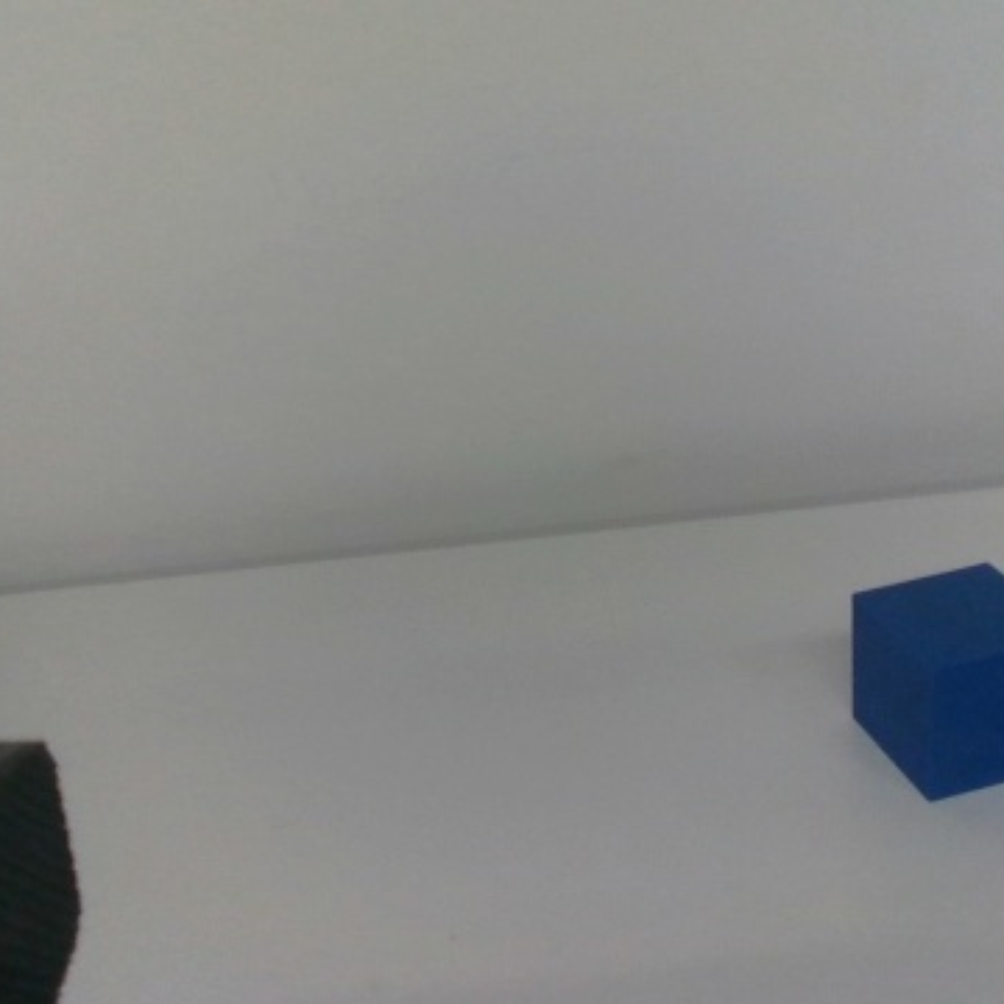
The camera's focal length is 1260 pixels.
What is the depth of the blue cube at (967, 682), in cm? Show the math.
Physical span ~ 7.1 cm
Opposite edges: (942, 572), (991, 784)
Apparent span = sqrt((991 - 942)**2 + (784 - 572)**2) = 218 px
Distance from the camera = focal length * physical span / apparent span = 1260 * 7.1 / 218 = 41.0 cm
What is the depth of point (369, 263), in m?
0.587
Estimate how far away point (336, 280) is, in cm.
59.0
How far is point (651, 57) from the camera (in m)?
0.554
